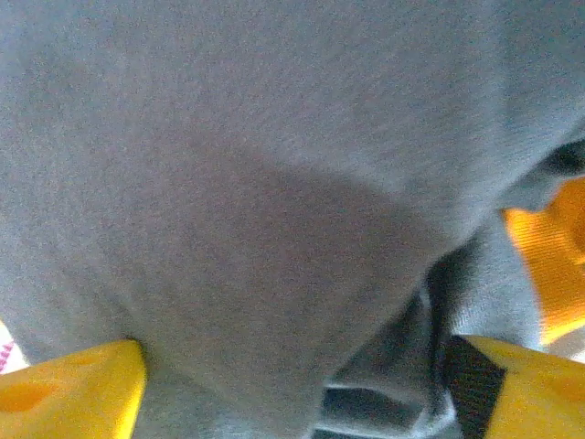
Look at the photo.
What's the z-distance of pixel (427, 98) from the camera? 7.1 centimeters
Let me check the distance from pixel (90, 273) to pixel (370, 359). 7.6 centimeters
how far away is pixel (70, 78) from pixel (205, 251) 5.3 centimeters
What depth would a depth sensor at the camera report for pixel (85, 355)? 8.1 centimeters
